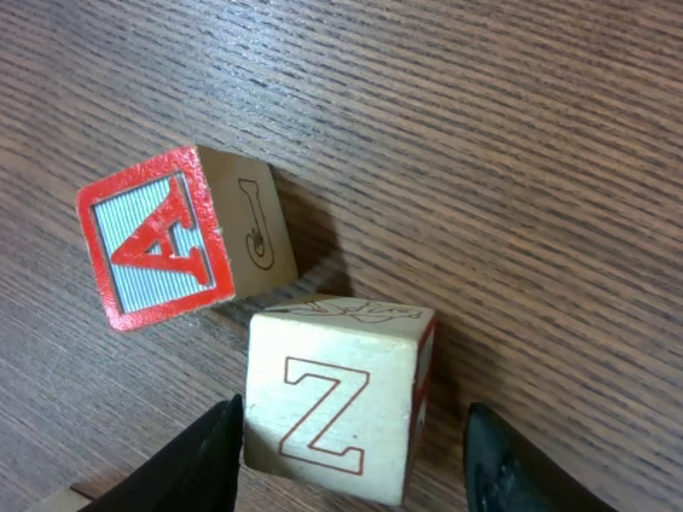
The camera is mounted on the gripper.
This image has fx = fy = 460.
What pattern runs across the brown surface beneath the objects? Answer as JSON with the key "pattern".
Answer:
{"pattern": "wood grain"}
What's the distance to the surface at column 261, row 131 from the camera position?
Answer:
From the viewpoint of this photo, the surface at column 261, row 131 is 4.4 inches away.
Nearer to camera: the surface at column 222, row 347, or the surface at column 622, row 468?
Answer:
For the surface at column 222, row 347 versus the surface at column 622, row 468, closer to the camera is the surface at column 622, row 468.
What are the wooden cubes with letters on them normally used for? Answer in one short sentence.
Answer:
They are toys that children stack and use to learn letters.
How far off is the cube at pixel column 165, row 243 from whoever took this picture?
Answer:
The distance between the lens and the cube at pixel column 165, row 243 is 3.4 inches.
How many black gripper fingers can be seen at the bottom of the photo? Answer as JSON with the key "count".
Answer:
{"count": 2}
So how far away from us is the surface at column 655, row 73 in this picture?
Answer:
The z-distance from the camera to the surface at column 655, row 73 is 3.4 inches.
